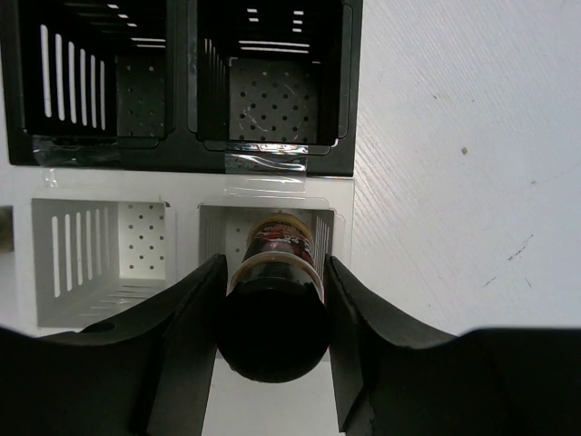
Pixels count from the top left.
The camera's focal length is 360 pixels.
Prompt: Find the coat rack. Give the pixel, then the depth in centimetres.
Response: no coat rack in this image

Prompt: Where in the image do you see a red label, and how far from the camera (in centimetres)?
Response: (278, 247), 15 cm

